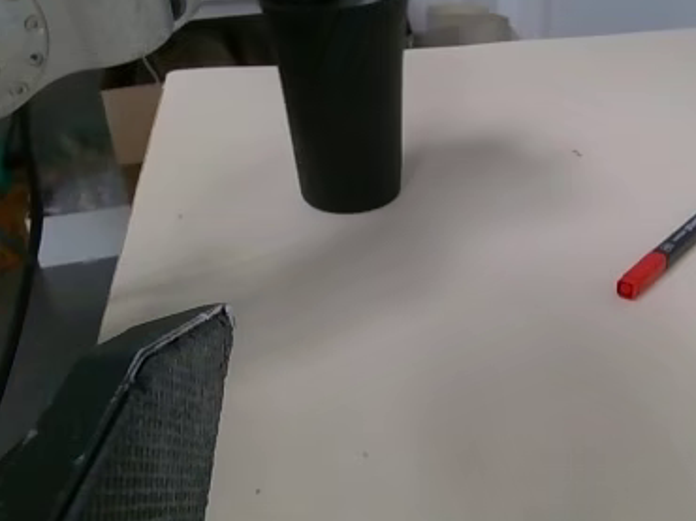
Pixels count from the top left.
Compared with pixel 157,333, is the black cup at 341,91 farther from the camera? Yes.
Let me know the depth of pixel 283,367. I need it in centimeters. It's about 29.3 centimeters away.
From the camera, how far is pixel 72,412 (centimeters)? It's 6.9 centimeters away.
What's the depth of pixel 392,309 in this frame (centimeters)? Looks like 32.2 centimeters.
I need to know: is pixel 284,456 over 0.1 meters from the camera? Yes.
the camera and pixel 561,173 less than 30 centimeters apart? No.
